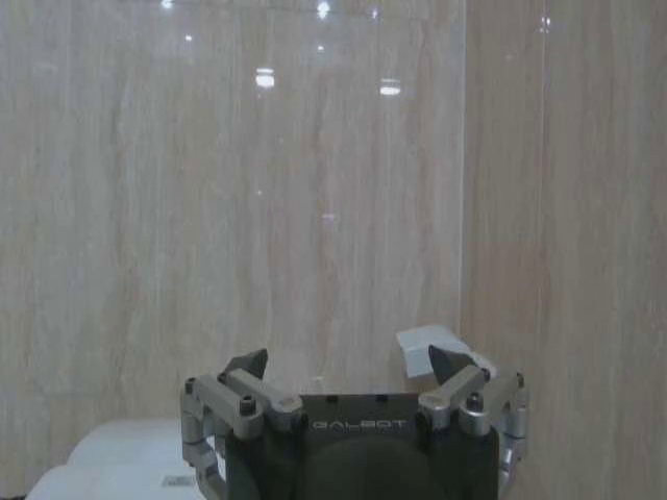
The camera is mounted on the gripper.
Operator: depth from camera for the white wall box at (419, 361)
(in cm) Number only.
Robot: 57.4
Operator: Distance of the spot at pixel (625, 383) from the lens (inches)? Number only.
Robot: 13.2
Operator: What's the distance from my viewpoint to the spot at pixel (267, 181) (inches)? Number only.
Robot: 27.0
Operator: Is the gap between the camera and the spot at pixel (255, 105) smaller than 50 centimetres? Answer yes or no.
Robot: No
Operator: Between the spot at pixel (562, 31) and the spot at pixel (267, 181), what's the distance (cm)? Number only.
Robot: 51.1
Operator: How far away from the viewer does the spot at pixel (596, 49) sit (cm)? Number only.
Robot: 38.3
